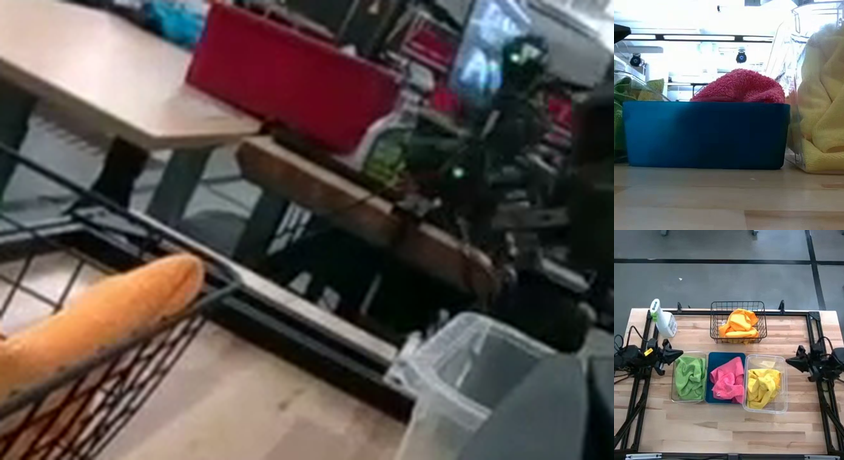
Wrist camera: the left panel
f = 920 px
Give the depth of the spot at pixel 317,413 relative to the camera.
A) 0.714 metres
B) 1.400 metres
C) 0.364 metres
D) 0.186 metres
A
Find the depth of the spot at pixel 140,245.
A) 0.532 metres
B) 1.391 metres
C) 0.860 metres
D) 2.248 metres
C
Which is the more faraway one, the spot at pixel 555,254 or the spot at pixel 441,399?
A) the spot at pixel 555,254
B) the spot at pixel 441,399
A
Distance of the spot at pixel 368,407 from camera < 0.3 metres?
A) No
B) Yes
A
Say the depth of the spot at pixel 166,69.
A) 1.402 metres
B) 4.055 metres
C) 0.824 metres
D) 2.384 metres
D
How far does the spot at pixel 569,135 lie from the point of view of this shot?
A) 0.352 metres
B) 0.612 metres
B
